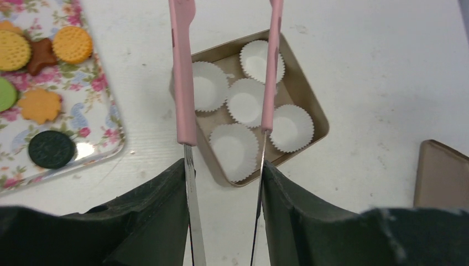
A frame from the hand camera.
To keep clear of the cookies, which way should the gripper head, left or right, from the camera's view?
a. left
b. right
b
If a spotlight crossed the photo starting at the left edge, would it light the cookies after or before lighting the centre?
a. before
b. after
a
